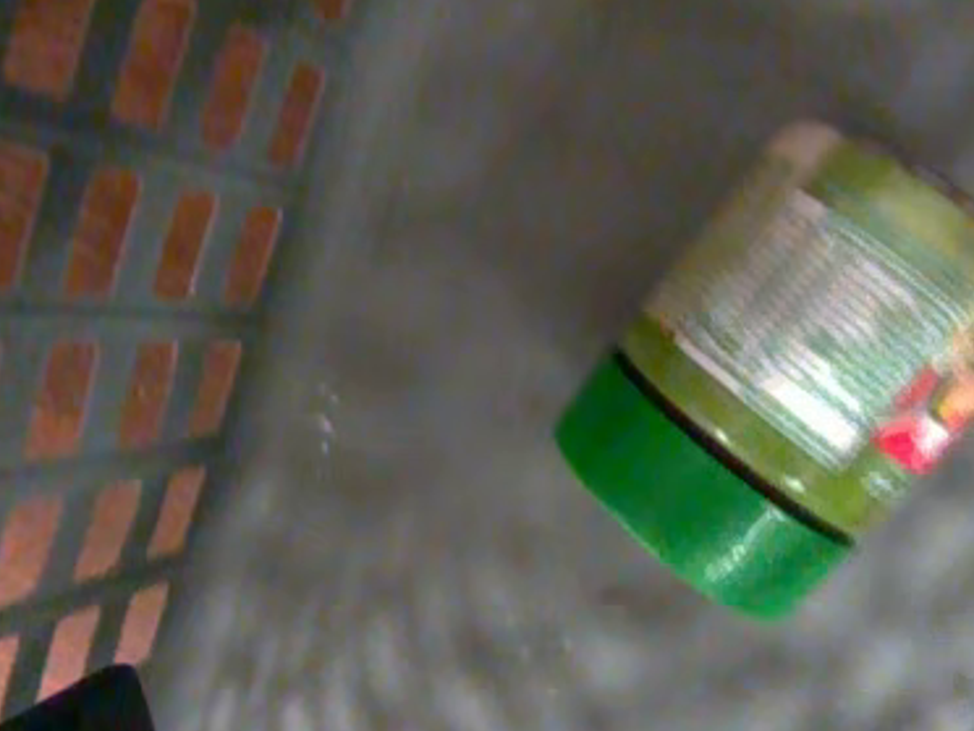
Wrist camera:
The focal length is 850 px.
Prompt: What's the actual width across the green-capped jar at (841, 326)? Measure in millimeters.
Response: approx. 84 mm

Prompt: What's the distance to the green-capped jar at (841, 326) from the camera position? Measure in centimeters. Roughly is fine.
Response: approx. 15 cm

